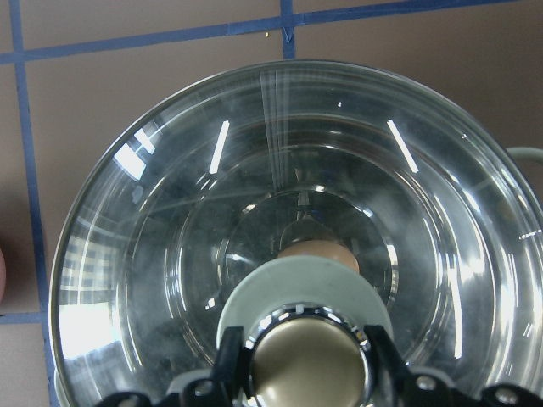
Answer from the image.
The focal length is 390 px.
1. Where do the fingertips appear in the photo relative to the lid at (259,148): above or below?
below
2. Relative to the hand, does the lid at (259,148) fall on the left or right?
left
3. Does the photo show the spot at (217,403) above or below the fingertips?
below
